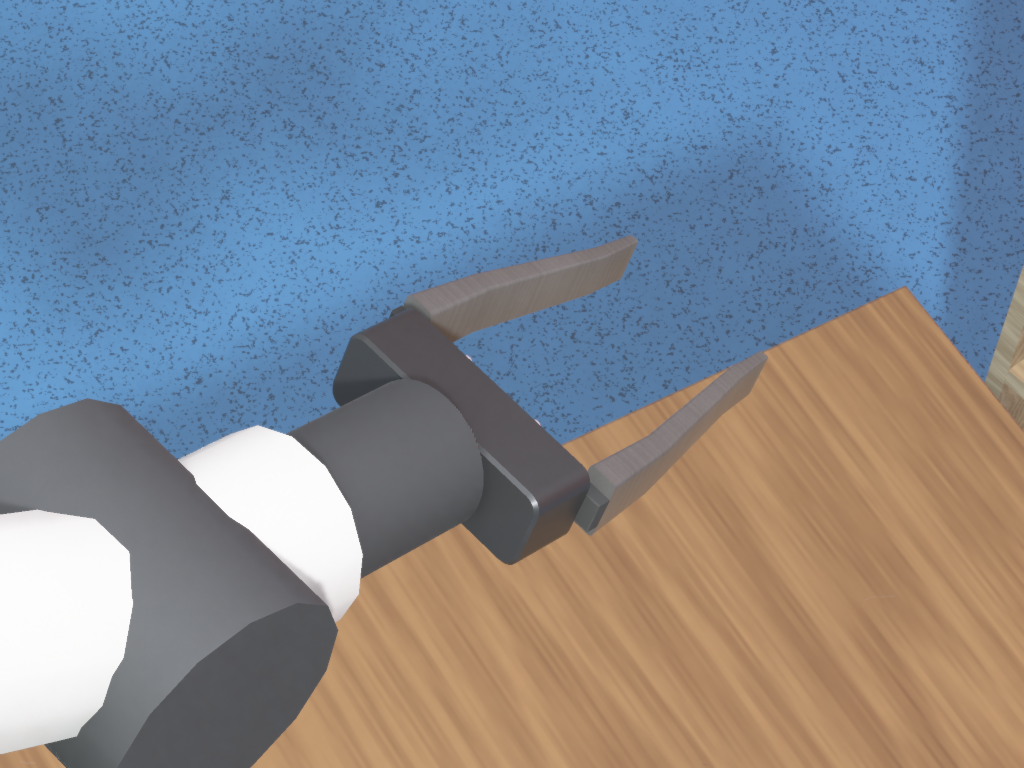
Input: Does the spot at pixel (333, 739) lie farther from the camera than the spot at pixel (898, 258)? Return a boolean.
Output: False
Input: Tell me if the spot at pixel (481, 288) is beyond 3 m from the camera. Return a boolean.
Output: False
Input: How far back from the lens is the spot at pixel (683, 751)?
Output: Depth: 1.41 m.
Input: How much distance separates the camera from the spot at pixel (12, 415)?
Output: The camera is 2.39 m from the spot at pixel (12, 415).
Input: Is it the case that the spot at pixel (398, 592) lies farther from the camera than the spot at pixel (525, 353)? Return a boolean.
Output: False
